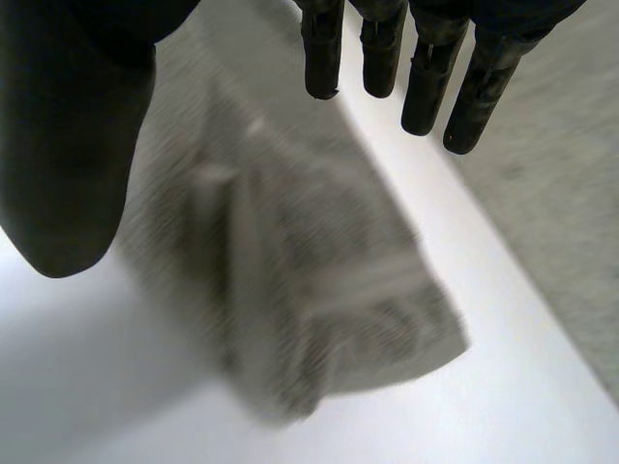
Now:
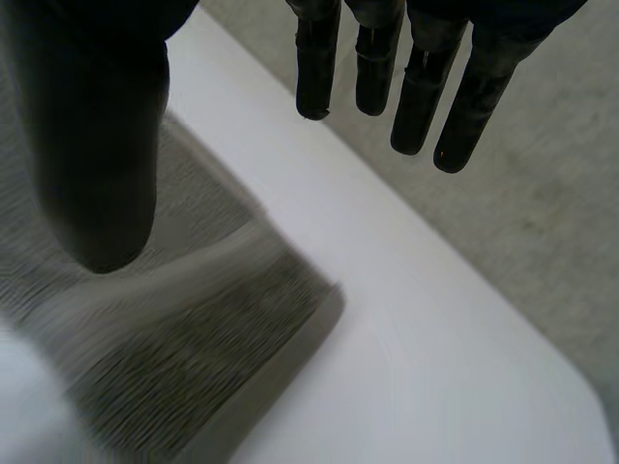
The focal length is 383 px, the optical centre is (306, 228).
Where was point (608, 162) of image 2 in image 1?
out of view
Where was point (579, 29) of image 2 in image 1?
out of view
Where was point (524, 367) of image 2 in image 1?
[592, 419]
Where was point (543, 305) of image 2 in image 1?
out of view
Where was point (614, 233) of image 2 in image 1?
out of view
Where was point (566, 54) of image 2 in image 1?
out of view
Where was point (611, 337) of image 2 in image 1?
out of view
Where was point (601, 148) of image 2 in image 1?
out of view
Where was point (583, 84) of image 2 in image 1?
out of view
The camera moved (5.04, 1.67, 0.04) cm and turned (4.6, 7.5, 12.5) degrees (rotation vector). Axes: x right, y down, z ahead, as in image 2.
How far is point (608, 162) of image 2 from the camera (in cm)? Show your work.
In image 1: out of view, so can't triangulate
Depth by eye ~ 50.4 cm
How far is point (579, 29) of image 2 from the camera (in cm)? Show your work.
In image 1: out of view, so can't triangulate
Depth by eye ~ 49.1 cm
